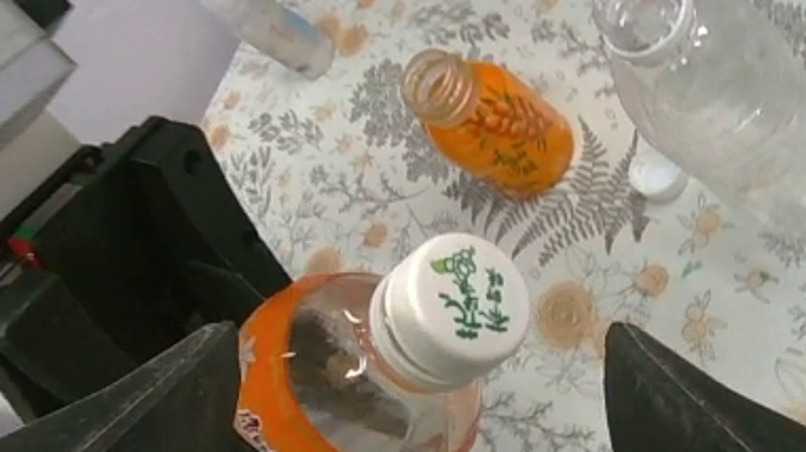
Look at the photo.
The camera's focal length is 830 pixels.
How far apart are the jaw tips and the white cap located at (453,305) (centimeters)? 2.5 centimeters
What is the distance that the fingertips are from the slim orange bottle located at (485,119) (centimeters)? 32.9 centimeters
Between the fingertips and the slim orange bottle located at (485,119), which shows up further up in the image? the slim orange bottle located at (485,119)
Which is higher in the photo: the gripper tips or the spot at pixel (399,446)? the gripper tips
